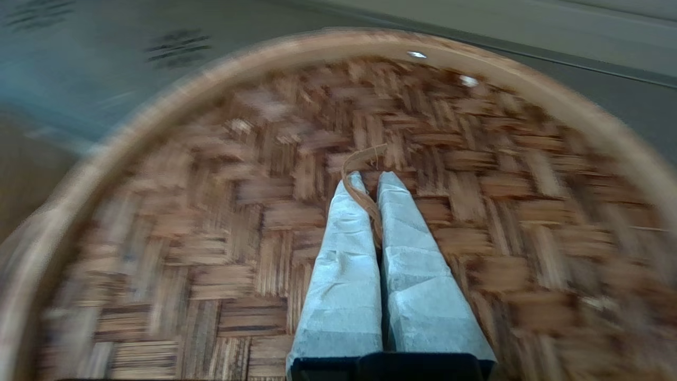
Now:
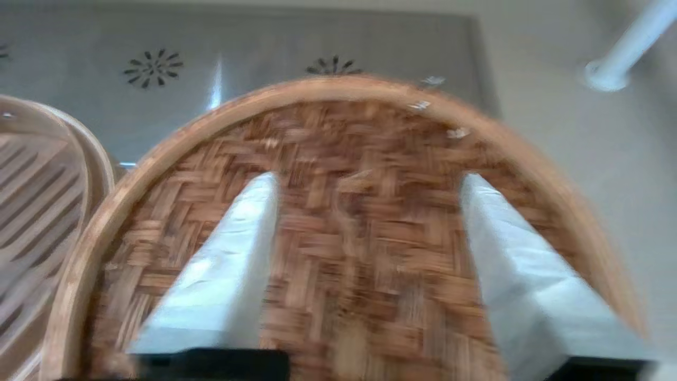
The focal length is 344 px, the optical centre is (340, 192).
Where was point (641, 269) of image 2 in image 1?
out of view
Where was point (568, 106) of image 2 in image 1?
out of view
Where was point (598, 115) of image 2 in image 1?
out of view
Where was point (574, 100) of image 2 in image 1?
out of view
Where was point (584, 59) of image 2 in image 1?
out of view
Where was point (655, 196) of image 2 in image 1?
out of view
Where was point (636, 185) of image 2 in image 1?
out of view
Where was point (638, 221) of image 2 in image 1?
out of view
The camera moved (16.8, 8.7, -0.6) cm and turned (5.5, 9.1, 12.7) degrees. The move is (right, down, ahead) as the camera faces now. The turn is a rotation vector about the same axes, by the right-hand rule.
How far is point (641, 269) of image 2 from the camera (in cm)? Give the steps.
In image 1: out of view, so can't triangulate
Estimated depth ~ 33.9 cm
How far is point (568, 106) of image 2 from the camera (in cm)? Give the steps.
In image 1: out of view, so can't triangulate
Estimated depth ~ 46.0 cm
